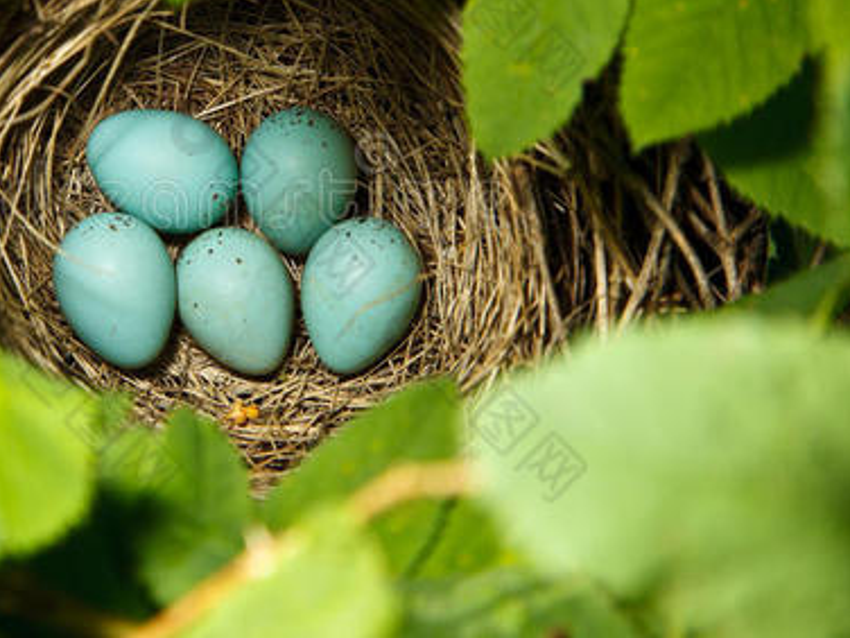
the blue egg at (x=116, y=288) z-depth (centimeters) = 22
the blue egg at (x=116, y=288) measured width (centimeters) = 2
